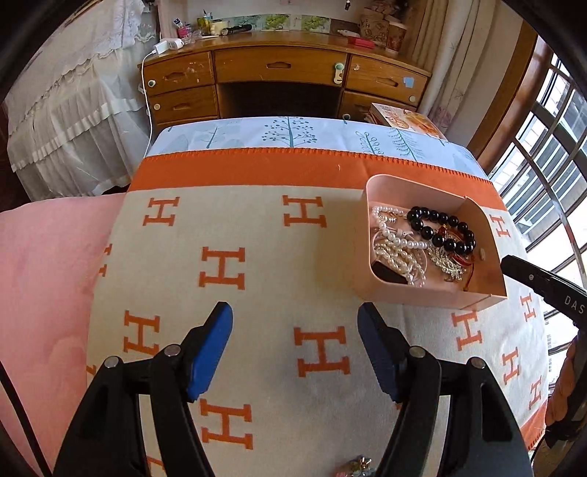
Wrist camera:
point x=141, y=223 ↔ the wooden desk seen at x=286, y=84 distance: 82.3 cm
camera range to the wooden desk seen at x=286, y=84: 73.6 cm
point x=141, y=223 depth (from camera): 23.3 cm
